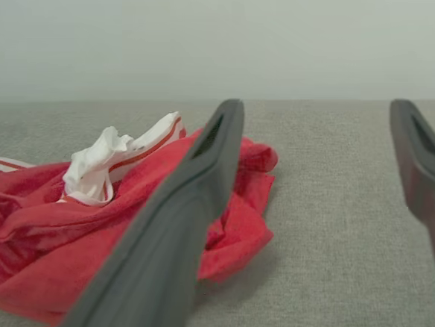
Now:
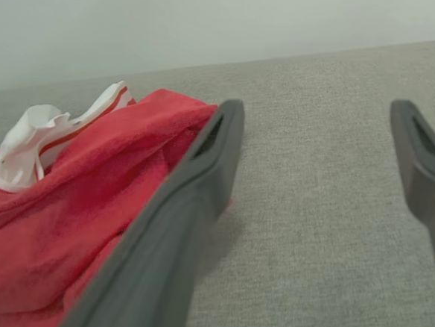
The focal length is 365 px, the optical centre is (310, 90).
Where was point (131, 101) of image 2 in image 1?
[183, 130]
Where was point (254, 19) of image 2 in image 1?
[287, 61]
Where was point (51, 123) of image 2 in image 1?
[123, 147]
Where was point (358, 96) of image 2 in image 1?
[385, 148]
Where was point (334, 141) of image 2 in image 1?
[362, 188]
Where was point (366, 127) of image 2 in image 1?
[392, 178]
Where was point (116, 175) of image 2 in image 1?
hidden
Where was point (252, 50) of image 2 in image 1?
[282, 88]
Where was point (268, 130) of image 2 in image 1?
[301, 171]
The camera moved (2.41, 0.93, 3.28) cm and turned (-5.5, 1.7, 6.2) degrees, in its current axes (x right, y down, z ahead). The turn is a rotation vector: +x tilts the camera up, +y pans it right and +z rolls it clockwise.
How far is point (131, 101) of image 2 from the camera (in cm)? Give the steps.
In image 1: (183, 130)
Lens distortion: small
Without the rotation = (183, 130) rotated by (5.5, -1.7, -6.2) degrees = (175, 109)
Parallax in x = 175 − 131 = 44 px
Pixels from centre = 175 − 310 = -135 px
Depth = (focal length × move right − pixels from centre × move ahead) ÷ parallax = (365 × 2.41 − (-135) × 3.28) ÷ 44 = (879.65 − (-442.8)) ÷ 44 = 1322.45 ÷ 44 = 30.1 cm
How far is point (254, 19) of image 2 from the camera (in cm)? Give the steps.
In image 1: (287, 61)
Lens distortion: small
Without the rotation = (287, 61) rotated by (5.5, -1.7, -6.2) degrees = (271, 29)
Parallax in x = 271 − 254 = 17 px
Pixels from centre = 271 − 310 = -39 px
Depth = (focal length × move right − pixels from centre × move ahead) ÷ parallax = (365 × 2.41 − (-39) × 3.28) ÷ 17 = (879.65 − (-127.92)) ÷ 17 = 1007.57 ÷ 17 = 59.3 cm
